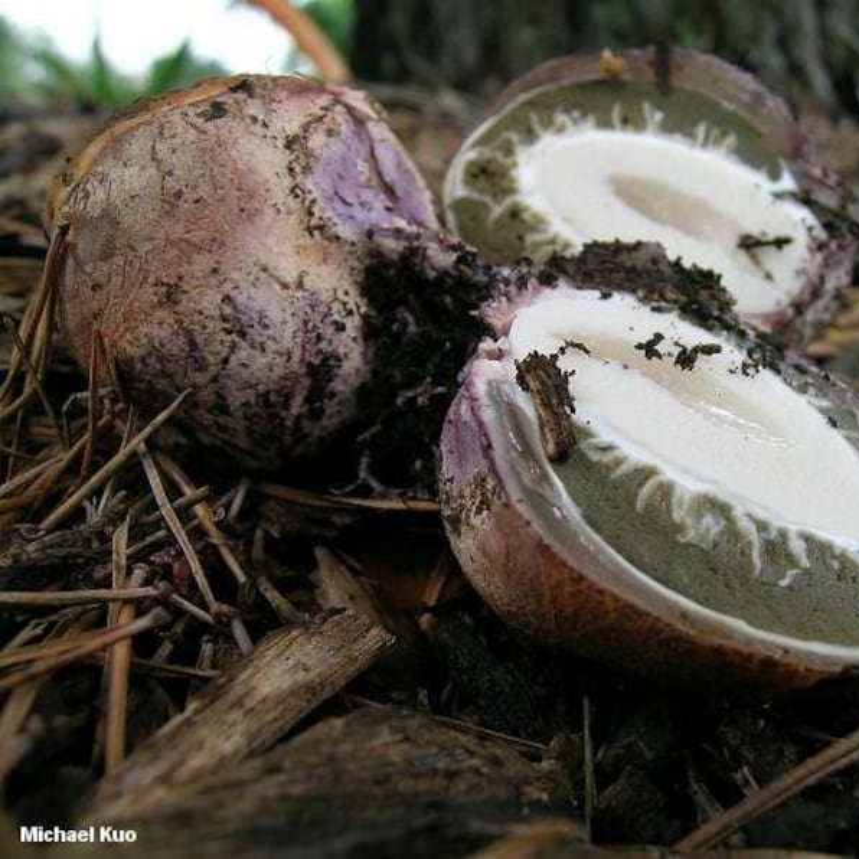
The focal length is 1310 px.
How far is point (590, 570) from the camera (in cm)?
10.0
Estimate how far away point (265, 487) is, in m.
0.128
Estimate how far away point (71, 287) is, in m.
0.120
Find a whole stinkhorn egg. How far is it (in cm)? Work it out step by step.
Pixel: (237, 257)
Endpoints: (196, 447), (280, 78)
Size in the image = sqrt((280 - 196)**2 + (447 - 78)**2) = 378 px
Real size ~ 3.4 cm
Depth = focal length * real size / size in the image = 1310 * 3.4 / 378 = 11.8 cm
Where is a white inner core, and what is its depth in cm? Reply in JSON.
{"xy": [708, 420], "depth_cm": 11.9}
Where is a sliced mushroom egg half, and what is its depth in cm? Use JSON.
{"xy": [696, 503], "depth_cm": 11.0}
